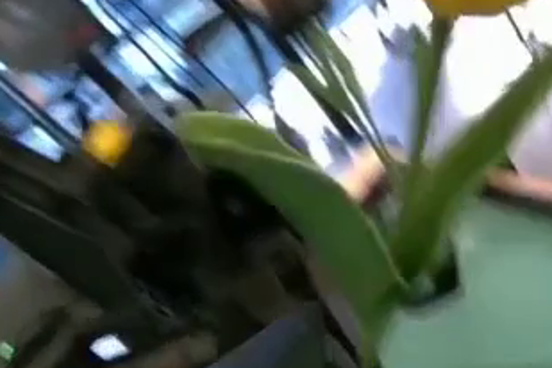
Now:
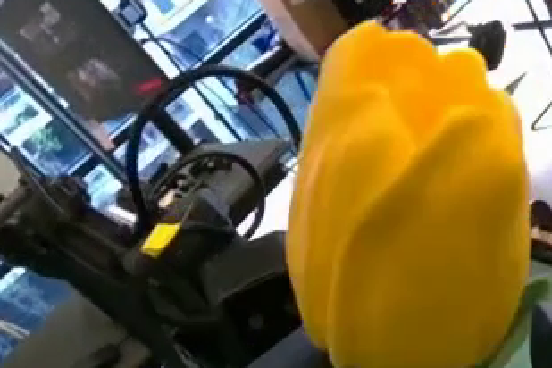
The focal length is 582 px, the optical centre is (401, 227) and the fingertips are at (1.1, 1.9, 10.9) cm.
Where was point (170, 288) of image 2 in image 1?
[119, 207]
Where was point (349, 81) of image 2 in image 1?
out of view
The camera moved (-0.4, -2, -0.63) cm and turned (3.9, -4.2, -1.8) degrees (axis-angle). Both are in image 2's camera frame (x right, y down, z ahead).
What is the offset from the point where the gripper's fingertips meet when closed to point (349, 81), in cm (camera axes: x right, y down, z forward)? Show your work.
In image 1: out of view, so can't triangulate
Depth ~ 9.1 cm
Right of the camera = (x - centre x) * depth / focal length = (349 - 401) * 9.1 / 582 = -0.8 cm
Down from the camera = (y - centre y) * depth / focal length = (81 - 227) * 9.1 / 582 = -2.3 cm
From the fingertips = (right, down, depth) - fingertips = (-0.8, -2.3, 9.1) - (1.1, 1.9, 10.9) = (-1.9, -4.2, -1.8) cm
Is that point where the fingertips would close? no
